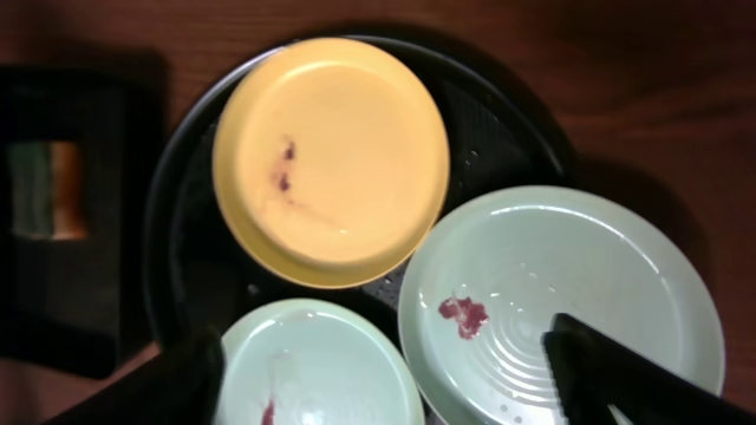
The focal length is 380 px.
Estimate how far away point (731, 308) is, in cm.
24.8
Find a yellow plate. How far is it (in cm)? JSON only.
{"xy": [332, 148], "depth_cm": 30.6}
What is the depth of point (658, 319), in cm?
23.9
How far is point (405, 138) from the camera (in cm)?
29.1
